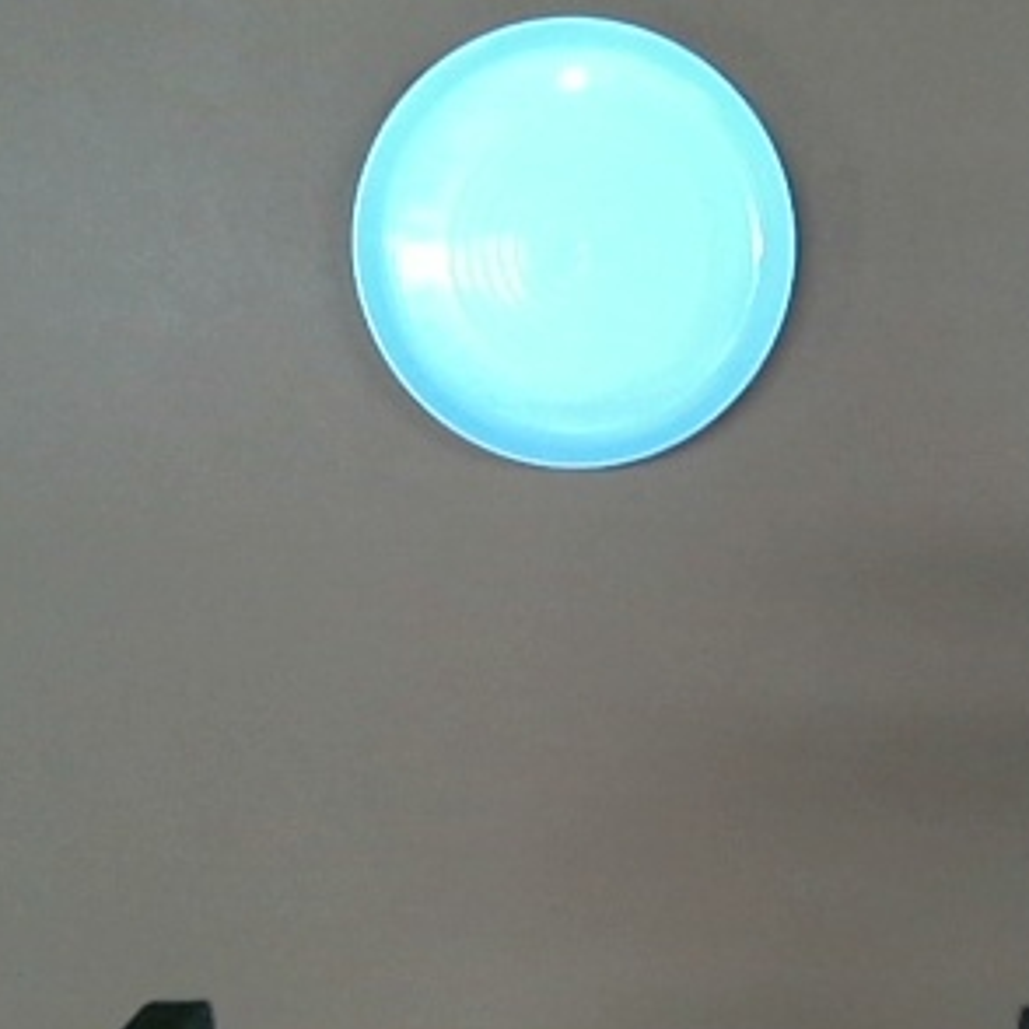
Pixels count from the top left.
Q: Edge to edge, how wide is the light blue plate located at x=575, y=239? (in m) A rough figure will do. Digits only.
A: 0.18
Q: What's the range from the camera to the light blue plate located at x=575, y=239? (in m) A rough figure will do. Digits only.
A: 0.58
